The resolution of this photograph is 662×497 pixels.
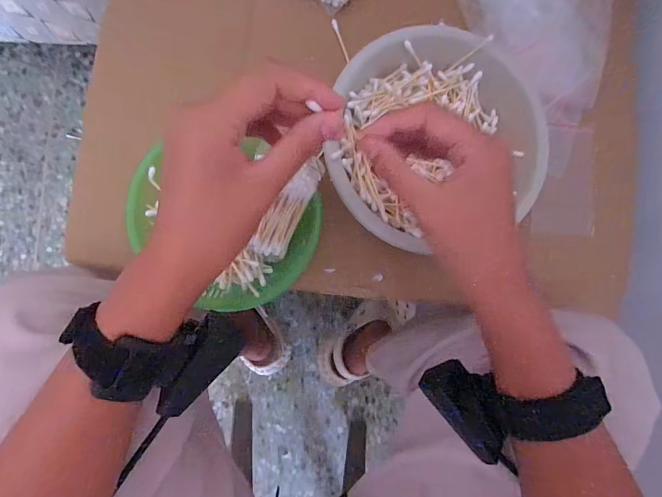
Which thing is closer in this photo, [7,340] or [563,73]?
[7,340]

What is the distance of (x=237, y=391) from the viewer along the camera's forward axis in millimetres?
753

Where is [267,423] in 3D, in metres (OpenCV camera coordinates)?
(-0.133, 0.368, 0.757)

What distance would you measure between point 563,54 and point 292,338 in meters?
0.649

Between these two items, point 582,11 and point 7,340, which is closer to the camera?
point 7,340

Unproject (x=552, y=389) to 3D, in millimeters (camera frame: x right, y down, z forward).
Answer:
(131, 83, 212)

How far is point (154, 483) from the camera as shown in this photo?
344 millimetres

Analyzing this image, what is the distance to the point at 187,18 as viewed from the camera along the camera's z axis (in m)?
0.367

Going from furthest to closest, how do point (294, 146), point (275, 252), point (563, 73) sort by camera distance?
point (563, 73) > point (275, 252) > point (294, 146)

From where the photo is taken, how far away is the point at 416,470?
34.6 cm

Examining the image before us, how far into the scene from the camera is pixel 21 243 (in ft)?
2.440

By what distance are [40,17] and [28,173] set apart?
30.2cm

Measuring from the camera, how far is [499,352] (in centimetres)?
23.1

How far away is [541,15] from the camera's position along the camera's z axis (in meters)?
0.383

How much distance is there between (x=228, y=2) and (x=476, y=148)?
0.317 meters

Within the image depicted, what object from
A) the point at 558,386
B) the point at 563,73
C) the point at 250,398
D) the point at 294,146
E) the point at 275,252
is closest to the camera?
the point at 294,146

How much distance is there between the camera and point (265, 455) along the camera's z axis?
0.749m

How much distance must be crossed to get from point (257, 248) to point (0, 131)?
808 millimetres

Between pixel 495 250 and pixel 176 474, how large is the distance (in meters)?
0.357

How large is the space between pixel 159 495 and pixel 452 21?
1.848 feet

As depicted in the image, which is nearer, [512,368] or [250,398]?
[512,368]

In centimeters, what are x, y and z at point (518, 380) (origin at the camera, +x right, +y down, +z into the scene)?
(11.6, 8.2, 22.2)

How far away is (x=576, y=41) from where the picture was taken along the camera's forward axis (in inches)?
15.13
